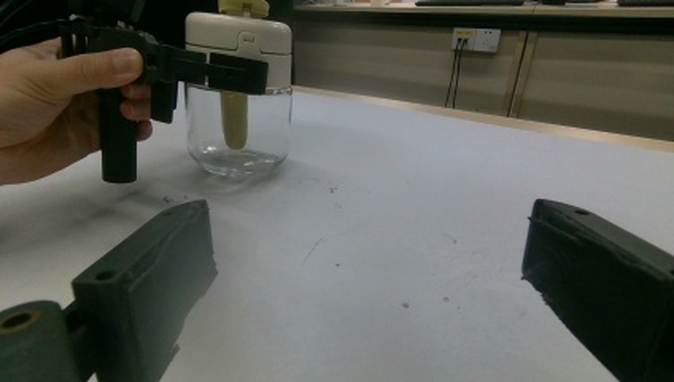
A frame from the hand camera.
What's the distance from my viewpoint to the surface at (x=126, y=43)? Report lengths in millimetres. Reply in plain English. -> In this image, the depth of the surface at (x=126, y=43) is roughly 202 mm.
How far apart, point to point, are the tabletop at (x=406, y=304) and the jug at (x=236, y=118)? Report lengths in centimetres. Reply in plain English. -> The distance separating the tabletop at (x=406, y=304) and the jug at (x=236, y=118) is roughly 18 cm.
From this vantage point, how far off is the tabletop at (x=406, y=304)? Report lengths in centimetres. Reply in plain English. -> Measured from the camera, the tabletop at (x=406, y=304) is 18 cm away.
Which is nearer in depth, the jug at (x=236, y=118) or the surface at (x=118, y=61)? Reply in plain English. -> Out of the jug at (x=236, y=118) and the surface at (x=118, y=61), closest to the camera is the surface at (x=118, y=61).
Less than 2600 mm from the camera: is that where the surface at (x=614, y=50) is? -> yes
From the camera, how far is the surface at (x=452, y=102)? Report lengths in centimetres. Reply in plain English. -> In camera coordinates, the surface at (x=452, y=102) has a depth of 146 cm.
